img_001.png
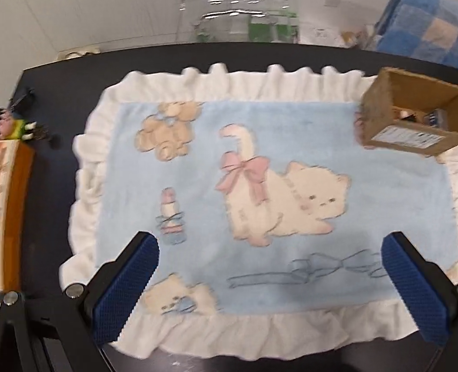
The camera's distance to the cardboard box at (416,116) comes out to 0.429 m.
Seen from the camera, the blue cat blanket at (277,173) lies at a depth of 0.445 m.
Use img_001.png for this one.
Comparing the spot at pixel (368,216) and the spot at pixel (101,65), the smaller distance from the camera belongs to the spot at pixel (368,216).
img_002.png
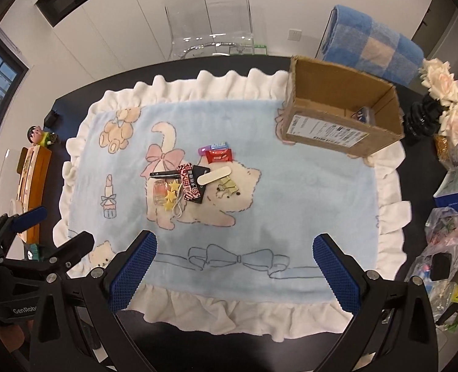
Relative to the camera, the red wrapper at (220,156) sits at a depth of 0.349 m.
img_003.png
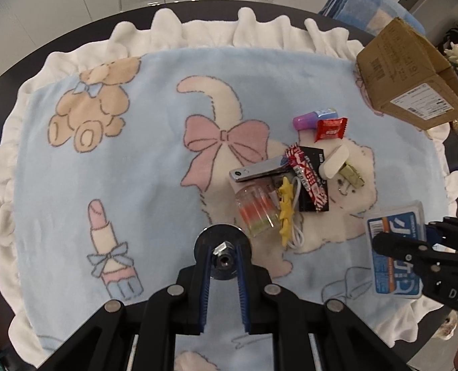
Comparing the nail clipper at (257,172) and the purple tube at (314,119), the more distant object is the purple tube.
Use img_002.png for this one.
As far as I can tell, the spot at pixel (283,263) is 0.306 m from the camera.
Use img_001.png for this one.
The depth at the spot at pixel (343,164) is 0.439 m.
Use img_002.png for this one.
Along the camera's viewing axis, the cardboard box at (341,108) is 0.339 m out.
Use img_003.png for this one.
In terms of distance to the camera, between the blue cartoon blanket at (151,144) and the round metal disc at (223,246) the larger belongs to the blue cartoon blanket.
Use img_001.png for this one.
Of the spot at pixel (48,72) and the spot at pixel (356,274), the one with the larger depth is the spot at pixel (48,72).
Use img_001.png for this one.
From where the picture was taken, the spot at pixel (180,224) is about 0.430 m away.
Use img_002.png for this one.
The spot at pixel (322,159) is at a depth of 0.334 m.
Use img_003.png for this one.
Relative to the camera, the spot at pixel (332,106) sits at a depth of 0.216 m.
